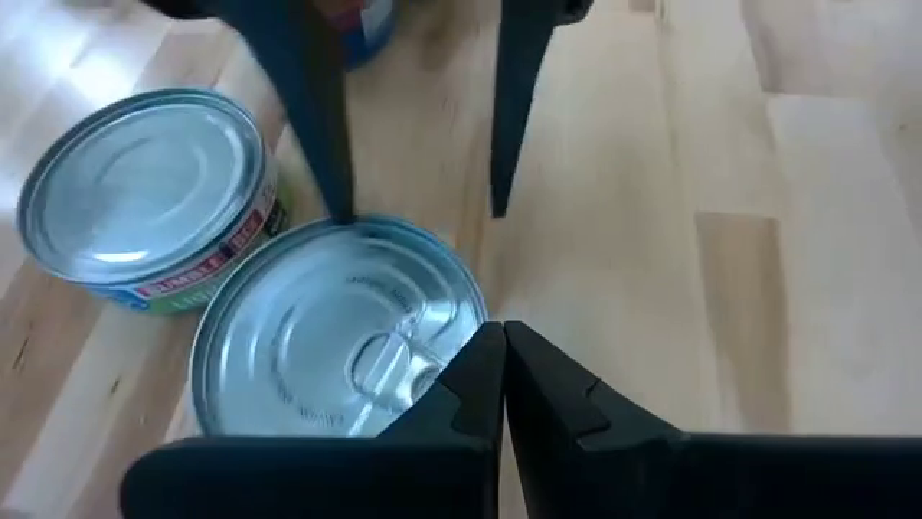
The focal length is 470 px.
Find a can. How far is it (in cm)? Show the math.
Location: (151, 195)
Edges: (70, 280), (247, 112)
Size in pixels = sqrt((247 - 70)^2 + (280 - 112)^2) = 244 px
True size: about 8.1 cm
Depth = focal length * true size / size in pixels = 470 * 8.1 / 244 = 15.6 cm
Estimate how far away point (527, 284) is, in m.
0.176
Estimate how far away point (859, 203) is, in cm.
18.6
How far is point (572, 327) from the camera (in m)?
0.167
